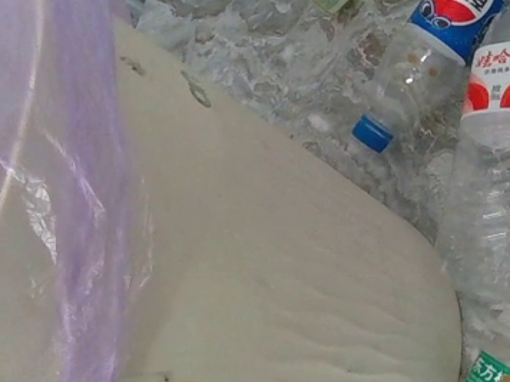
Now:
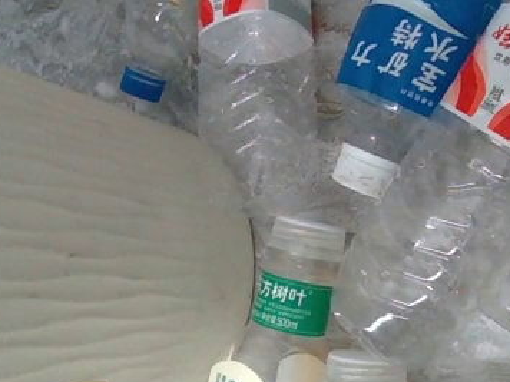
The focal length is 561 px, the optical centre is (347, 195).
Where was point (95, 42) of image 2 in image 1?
[317, 76]
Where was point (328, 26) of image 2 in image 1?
out of view
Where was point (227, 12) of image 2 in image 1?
[504, 104]
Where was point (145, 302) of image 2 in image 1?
[386, 357]
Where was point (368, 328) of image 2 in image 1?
out of view
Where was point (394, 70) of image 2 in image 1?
out of view
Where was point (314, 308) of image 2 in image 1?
out of view
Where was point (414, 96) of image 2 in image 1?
out of view
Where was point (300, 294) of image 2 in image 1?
out of view
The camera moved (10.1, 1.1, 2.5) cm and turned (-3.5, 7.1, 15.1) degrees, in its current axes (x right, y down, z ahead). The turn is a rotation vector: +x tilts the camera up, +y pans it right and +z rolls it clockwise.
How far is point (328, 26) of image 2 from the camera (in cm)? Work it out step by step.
In image 1: out of view, so can't triangulate
Depth ≈ 35.5 cm
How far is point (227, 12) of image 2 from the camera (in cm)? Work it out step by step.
In image 1: (504, 104)
Lens distortion: small
With the camera's turn undone = (504, 104) rotated by (3.5, -7.1, -15.1) degrees = (401, 43)
Parallax in x = 401 − 227 = 174 px
Pixels from centre = 401 − 347 = 54 px
Depth = (focal length × move right − pixels from centre × move ahead) ÷ parallax = (561 × 10.1 − 54 × 2.5) ÷ 174 = (5666.1 − 135) ÷ 174 = 5531.1 ÷ 174 = 31.8 cm
